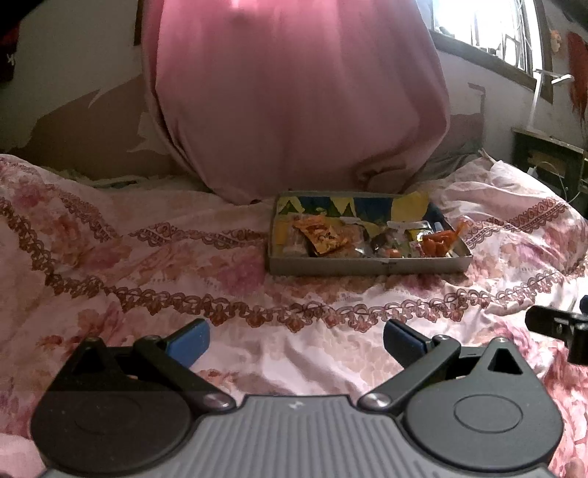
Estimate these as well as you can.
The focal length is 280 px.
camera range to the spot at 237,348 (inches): 11.4
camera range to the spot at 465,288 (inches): 14.4
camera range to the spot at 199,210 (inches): 22.3
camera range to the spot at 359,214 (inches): 23.3
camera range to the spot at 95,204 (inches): 18.6
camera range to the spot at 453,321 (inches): 13.2
